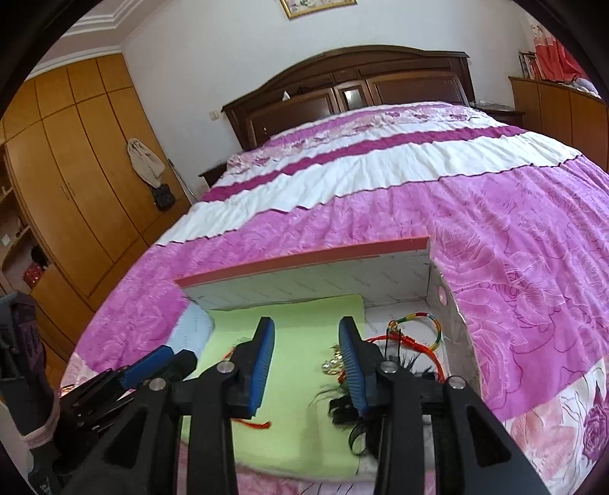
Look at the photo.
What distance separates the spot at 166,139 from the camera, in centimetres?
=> About 180.7 cm.
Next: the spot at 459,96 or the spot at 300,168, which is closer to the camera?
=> The spot at 300,168.
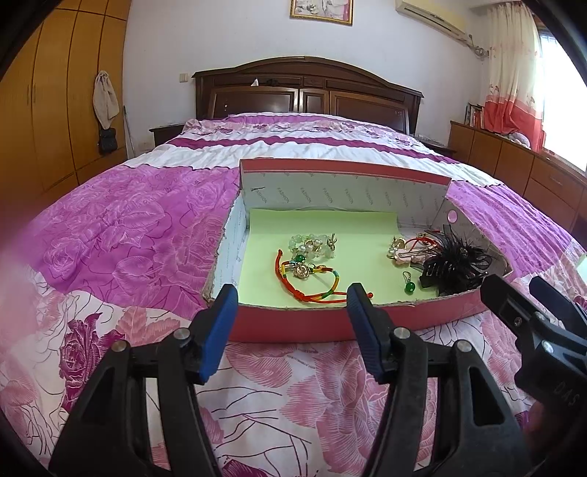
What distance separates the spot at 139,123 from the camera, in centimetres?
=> About 167.6 cm.
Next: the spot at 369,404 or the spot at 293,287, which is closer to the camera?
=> The spot at 369,404.
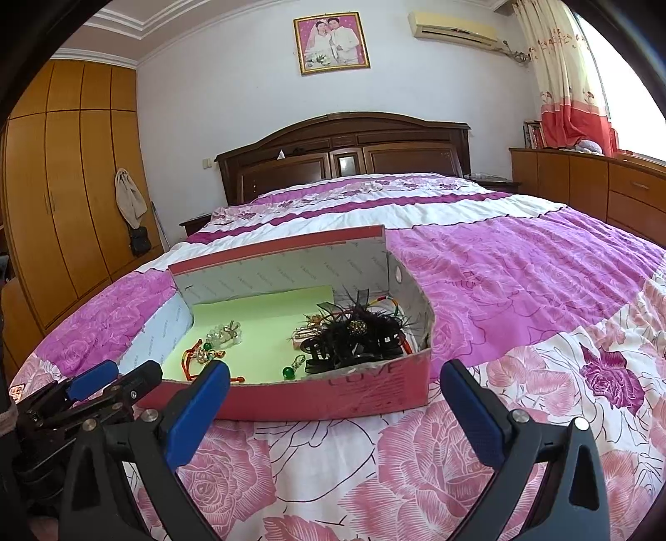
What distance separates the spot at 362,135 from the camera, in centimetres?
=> About 166.8 cm.
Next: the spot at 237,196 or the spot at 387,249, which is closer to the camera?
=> The spot at 387,249.
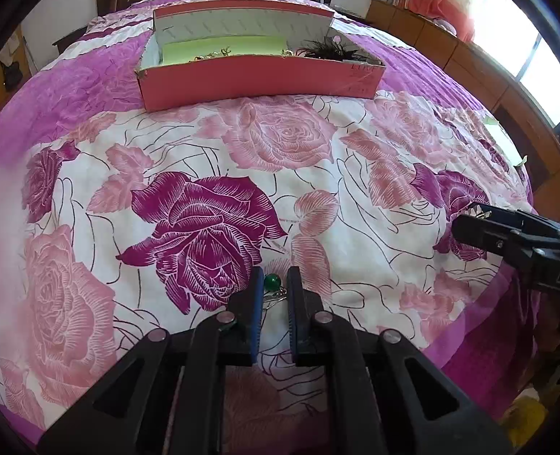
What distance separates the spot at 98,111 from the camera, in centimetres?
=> About 14.7 cm.
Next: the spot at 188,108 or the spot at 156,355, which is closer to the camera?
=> The spot at 156,355.
